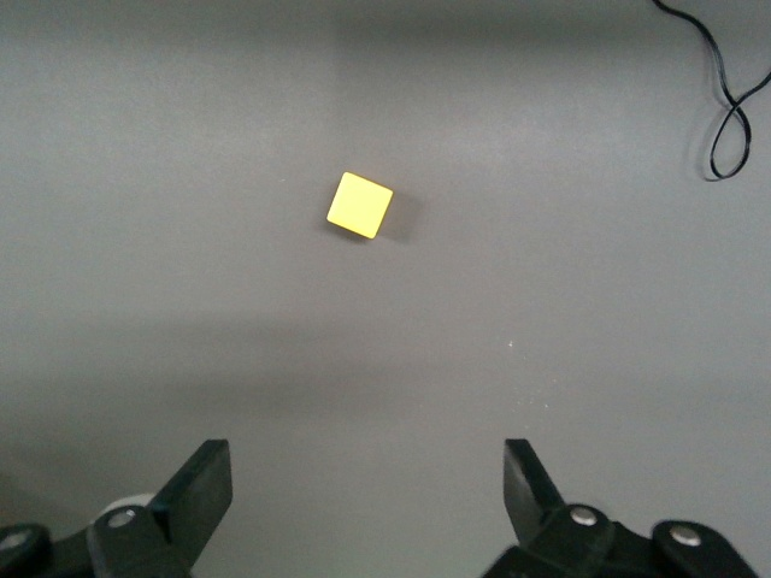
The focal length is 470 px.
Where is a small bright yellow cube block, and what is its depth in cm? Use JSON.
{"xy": [359, 204], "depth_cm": 45.4}
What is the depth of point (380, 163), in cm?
49.1
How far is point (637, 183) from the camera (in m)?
0.489
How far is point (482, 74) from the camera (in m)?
0.472
